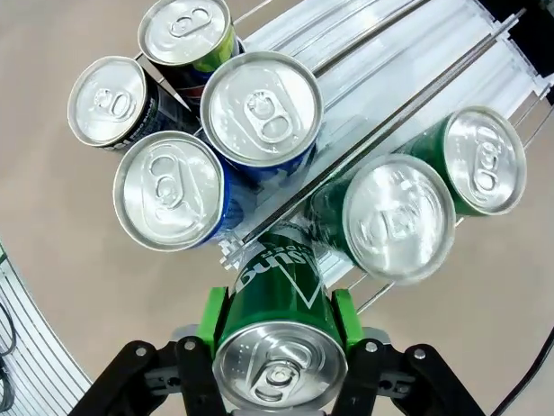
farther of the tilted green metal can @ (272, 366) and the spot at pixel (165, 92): The spot at pixel (165, 92).
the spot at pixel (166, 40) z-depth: 150 mm.
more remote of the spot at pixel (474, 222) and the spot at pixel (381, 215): The spot at pixel (474, 222).
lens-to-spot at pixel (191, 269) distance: 275 mm.
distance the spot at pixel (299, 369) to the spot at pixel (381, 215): 68 mm.
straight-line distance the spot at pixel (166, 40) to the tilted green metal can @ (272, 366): 161 mm.
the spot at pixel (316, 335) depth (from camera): 97 mm.
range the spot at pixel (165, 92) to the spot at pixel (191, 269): 158 mm.
